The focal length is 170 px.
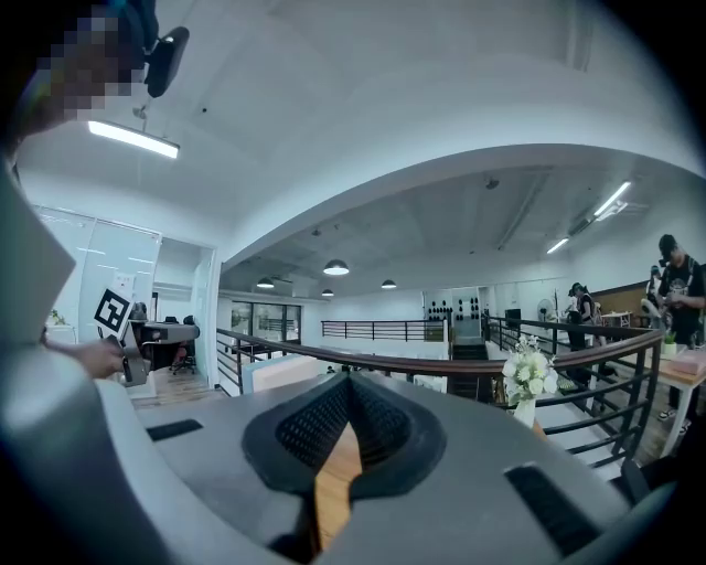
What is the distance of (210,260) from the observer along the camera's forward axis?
230.5 centimetres

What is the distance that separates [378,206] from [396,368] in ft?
10.684

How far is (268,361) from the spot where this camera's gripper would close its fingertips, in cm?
55.6

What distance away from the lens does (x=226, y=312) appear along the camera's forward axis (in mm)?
5000

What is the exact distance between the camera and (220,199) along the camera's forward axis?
2.261m

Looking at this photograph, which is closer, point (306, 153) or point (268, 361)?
point (268, 361)

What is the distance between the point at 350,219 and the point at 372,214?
51.7cm

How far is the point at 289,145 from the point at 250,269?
4564mm

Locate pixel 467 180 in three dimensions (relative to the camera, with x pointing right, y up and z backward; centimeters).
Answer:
(203.3, 194.1, -227.9)

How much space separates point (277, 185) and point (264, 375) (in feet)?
6.924

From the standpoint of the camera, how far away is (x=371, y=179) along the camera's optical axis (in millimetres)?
1000

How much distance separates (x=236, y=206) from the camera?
252.5cm

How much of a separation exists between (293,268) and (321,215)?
5.564 meters

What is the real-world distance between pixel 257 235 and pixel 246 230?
0.477 meters

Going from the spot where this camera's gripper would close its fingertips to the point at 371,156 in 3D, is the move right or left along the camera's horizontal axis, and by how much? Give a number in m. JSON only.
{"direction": "right", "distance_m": 0.151}

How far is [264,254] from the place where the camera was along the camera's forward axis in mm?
5027

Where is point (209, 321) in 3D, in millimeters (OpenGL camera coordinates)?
(-2233, -486, -2130)

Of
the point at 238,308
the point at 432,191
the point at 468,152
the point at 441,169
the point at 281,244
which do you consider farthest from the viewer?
the point at 238,308

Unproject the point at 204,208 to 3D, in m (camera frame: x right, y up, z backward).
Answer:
(-2.439, 1.373, -2.072)

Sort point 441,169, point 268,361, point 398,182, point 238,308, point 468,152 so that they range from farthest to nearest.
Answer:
point 238,308
point 398,182
point 441,169
point 468,152
point 268,361

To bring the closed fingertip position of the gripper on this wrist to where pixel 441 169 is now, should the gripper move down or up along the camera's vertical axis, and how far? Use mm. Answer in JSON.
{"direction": "up", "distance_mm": 811}

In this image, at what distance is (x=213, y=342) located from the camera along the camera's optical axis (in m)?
2.144

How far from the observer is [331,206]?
1274 millimetres

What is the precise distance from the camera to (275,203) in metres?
1.681

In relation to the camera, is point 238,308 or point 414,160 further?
point 238,308

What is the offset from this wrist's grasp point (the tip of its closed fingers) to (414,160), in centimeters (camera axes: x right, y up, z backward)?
(39.5, 86.0, -74.0)
